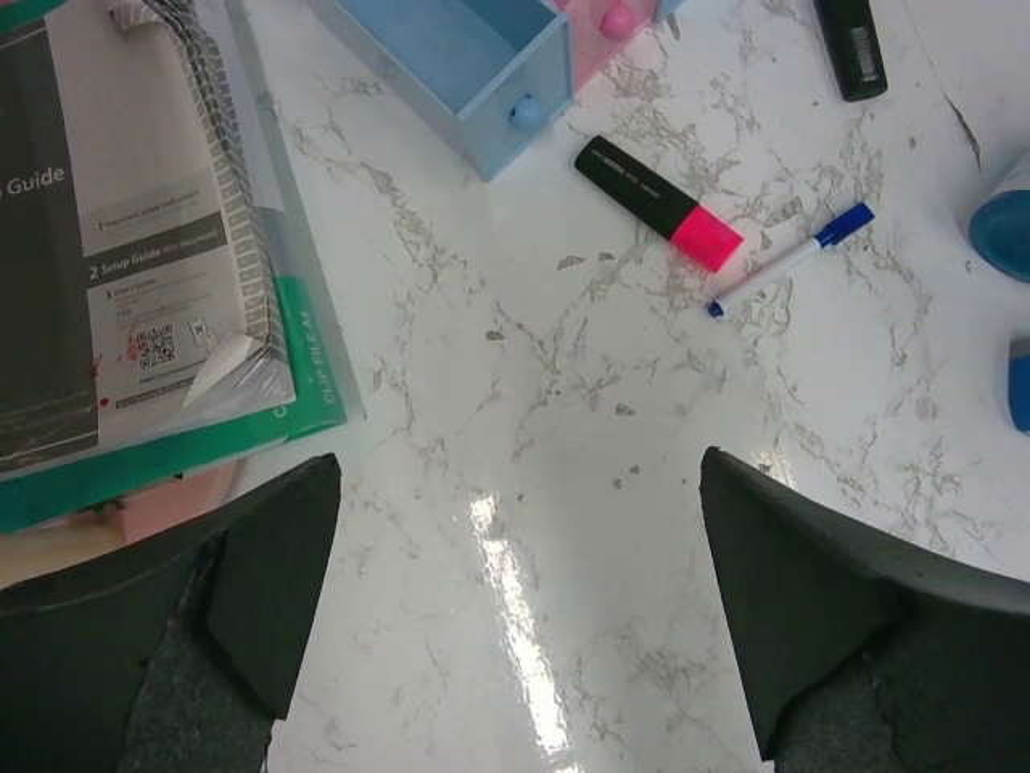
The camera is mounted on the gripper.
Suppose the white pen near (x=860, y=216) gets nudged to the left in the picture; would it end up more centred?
yes
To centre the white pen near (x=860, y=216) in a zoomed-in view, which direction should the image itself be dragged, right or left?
left
